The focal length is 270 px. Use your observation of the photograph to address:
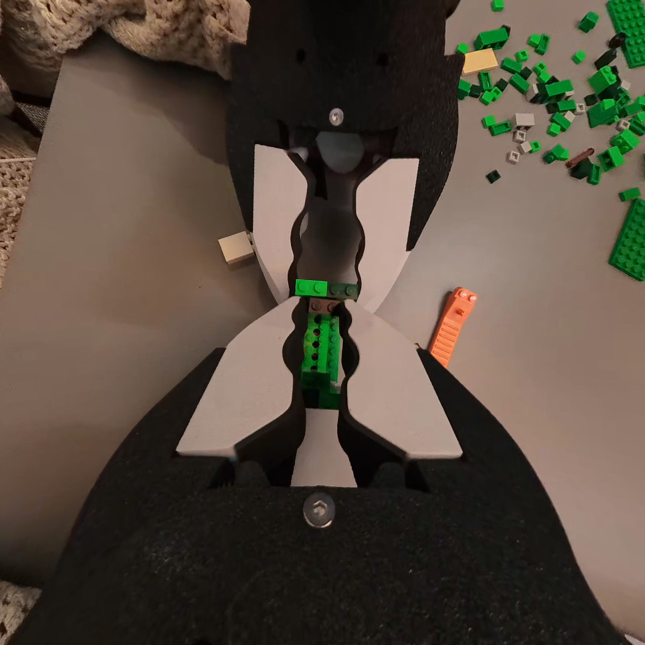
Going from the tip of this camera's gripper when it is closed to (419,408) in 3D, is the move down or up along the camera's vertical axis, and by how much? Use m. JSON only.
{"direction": "down", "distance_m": 0.033}

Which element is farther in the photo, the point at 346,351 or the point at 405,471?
the point at 346,351

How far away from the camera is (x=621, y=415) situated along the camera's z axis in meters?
0.215

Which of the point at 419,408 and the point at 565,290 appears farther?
the point at 565,290

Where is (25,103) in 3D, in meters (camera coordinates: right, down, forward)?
(-0.251, -0.185, 0.229)

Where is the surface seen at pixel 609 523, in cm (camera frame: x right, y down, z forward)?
(21.8, 15.3, 20.6)

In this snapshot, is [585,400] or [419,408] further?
[585,400]

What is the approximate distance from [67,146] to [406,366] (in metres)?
0.262

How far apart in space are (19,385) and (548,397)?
369mm

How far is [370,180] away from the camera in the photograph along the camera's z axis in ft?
0.400

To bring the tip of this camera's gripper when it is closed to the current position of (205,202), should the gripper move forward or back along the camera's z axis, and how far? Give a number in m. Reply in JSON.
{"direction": "forward", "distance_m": 0.050}

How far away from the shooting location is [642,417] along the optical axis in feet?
0.711

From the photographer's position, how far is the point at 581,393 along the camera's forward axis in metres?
0.213

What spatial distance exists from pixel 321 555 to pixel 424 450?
0.032 m

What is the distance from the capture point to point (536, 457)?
205 mm

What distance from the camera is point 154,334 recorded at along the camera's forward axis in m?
0.182

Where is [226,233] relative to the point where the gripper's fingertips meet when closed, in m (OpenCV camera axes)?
(-0.069, -0.054, 0.050)

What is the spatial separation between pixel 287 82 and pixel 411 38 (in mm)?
46

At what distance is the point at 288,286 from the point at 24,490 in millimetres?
206

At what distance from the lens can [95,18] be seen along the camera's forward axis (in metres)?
0.177

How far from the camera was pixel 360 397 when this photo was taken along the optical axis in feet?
0.251

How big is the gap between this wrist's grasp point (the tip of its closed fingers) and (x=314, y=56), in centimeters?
9.9

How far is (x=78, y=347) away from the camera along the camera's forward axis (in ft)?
0.579

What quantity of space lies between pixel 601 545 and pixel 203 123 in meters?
0.431

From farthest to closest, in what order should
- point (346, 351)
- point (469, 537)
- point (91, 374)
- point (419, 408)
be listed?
point (91, 374) → point (346, 351) → point (419, 408) → point (469, 537)

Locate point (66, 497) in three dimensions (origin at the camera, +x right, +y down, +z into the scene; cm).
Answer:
(-16.0, 10.9, 16.9)

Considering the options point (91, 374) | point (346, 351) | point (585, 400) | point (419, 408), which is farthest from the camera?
point (585, 400)
